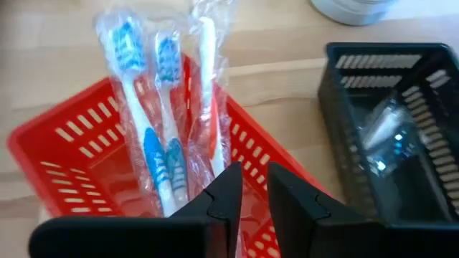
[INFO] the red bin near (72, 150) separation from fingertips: 12.6 centimetres
